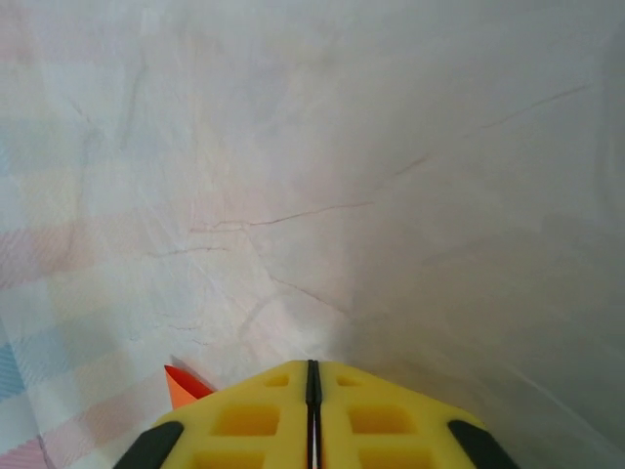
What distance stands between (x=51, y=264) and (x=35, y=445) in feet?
1.68

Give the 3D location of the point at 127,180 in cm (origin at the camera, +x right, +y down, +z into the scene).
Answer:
(-7.6, -2.3, 16.0)

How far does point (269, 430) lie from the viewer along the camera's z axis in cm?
7.1

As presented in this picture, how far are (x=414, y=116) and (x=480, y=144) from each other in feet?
0.04

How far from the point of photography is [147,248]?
16.4 centimetres

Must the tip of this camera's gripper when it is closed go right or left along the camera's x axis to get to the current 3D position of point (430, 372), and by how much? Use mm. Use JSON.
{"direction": "right", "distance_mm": 25}

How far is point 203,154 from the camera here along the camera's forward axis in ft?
0.39

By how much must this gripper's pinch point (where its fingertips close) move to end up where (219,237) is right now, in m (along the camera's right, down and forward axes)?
(-0.030, -0.034, 0.032)

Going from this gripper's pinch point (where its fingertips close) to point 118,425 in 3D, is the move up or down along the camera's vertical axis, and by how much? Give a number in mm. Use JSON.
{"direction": "down", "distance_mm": 103}

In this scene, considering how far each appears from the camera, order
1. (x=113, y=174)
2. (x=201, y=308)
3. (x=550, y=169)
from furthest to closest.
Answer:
(x=113, y=174), (x=201, y=308), (x=550, y=169)

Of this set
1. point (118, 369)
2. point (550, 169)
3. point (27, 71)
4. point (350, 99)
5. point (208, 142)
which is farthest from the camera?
point (118, 369)

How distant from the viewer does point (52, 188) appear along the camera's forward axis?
0.23 metres

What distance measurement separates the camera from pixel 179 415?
65 mm

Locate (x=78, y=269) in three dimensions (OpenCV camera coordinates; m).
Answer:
(-0.146, 0.021, 0.242)

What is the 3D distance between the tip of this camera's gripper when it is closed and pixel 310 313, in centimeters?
1.9

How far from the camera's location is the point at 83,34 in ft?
0.50

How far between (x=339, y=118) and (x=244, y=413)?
0.06m

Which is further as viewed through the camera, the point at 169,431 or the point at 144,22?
the point at 144,22

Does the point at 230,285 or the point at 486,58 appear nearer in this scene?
the point at 486,58

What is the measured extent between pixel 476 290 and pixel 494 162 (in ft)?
0.08

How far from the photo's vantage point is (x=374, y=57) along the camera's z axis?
0.241ft

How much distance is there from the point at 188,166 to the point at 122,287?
0.10 m

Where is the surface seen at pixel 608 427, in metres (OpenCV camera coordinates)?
(0.049, 0.031, 0.063)

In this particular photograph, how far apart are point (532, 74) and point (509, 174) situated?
0.050 ft

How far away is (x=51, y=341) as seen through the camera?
36.6cm

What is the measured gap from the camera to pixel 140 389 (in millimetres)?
221

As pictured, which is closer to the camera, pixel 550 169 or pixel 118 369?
pixel 550 169
